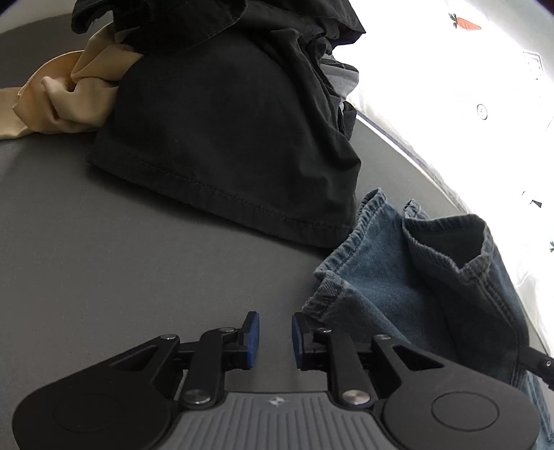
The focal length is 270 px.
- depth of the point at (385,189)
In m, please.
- ~0.364 m
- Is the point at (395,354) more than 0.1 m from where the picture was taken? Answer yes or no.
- no
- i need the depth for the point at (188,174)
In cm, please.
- ~19.2 cm
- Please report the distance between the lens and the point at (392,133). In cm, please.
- ~50.1 cm
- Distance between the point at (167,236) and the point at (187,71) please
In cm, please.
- ~13.8 cm
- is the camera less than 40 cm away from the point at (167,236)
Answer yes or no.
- yes
